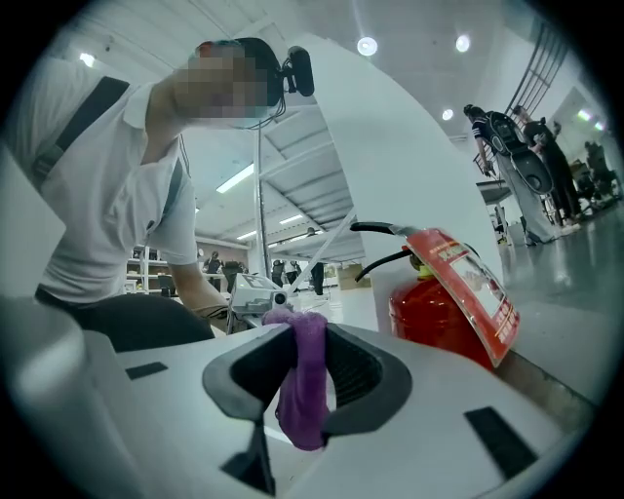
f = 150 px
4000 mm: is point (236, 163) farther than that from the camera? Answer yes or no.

No.

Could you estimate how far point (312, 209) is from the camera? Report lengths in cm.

124.9 cm.

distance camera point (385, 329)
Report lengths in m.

0.210 m.

